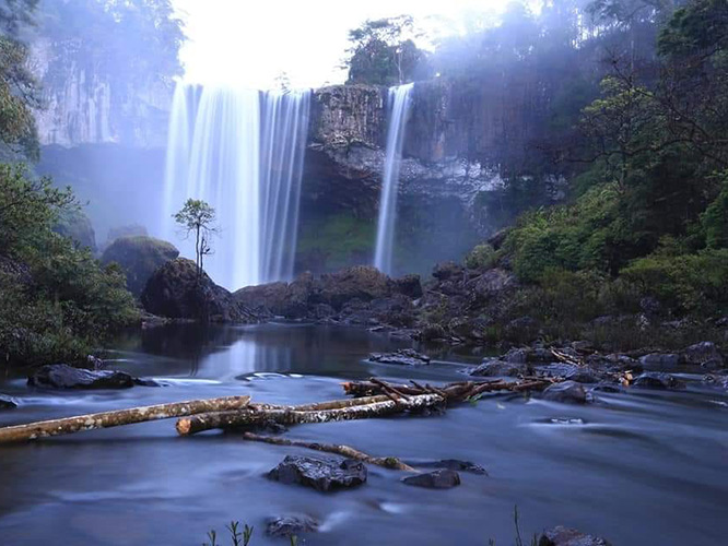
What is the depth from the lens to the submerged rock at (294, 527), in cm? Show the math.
Opposite edges: (265, 527), (317, 524)
Real size across the line of sight ≈ 34.8 cm
Size in the image = √((317 − 265)² + (527 − 524)²) = 52 px
Focal length ≈ 620 px
Distance = focal length × real size ÷ size in the image = 620 × 34.8 ÷ 52 = 414.9 cm
